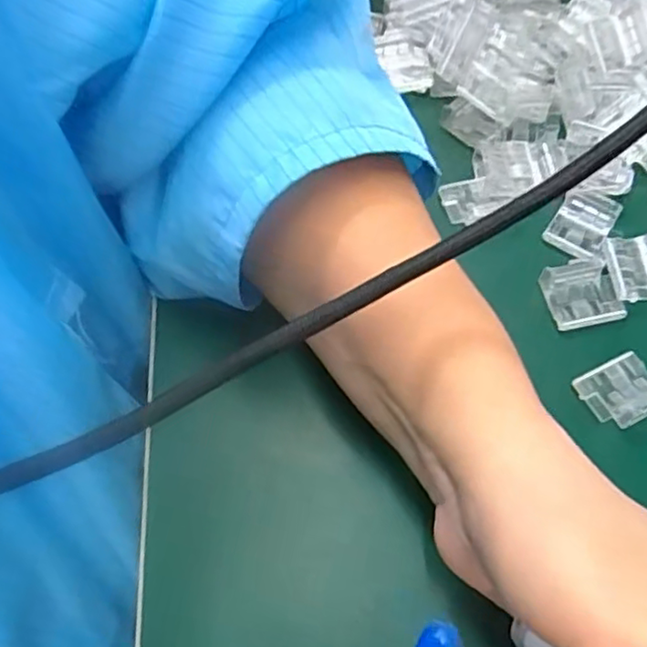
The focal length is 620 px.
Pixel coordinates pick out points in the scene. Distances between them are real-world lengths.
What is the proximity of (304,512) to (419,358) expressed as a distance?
9.8cm

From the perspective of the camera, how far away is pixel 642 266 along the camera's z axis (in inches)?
10.33

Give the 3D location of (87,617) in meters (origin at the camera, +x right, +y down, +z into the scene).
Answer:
(-0.085, 0.106, 0.207)

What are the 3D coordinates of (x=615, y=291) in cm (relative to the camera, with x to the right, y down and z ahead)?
(11.9, -1.0, 25.9)

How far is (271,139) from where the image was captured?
0.20 metres

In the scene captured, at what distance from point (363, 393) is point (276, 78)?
0.10m

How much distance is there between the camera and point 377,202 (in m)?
0.20

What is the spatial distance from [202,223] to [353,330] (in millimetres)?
60

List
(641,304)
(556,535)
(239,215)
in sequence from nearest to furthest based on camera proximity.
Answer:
(556,535)
(239,215)
(641,304)

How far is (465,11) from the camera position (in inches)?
12.01

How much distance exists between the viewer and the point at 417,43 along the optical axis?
0.33 m

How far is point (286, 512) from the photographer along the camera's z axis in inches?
9.57

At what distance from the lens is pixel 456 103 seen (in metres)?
0.30

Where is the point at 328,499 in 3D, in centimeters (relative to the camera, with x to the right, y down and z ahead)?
(0.2, 7.1, 23.9)

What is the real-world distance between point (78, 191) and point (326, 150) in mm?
78

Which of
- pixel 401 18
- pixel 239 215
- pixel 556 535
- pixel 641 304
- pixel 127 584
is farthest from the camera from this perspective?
pixel 401 18

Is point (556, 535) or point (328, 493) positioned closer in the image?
point (556, 535)

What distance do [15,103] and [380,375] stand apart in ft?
0.41

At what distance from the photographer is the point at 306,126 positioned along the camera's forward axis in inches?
8.11

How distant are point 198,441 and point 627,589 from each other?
0.557ft

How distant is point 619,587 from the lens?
123mm

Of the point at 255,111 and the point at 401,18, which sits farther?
the point at 401,18

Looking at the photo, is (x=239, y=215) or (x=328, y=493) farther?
(x=328, y=493)
